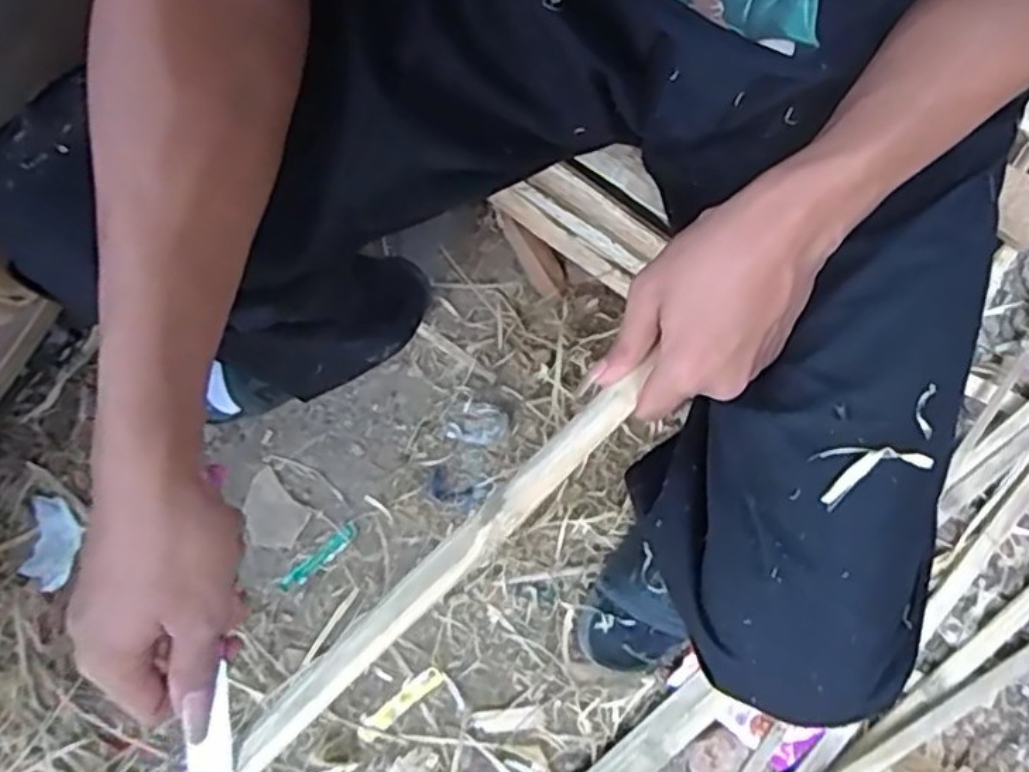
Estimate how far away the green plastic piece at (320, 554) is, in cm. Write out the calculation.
Edges: (280, 588), (357, 528)
Actual span ≈ 10.1 cm
Apparent span = √((357 − 280)² + (588 − 528)²) = 98 px
Focal length ≈ 790 px
Depth = focal length × actual span / apparent span = 790 × 10.1 / 98 = 81.4 cm
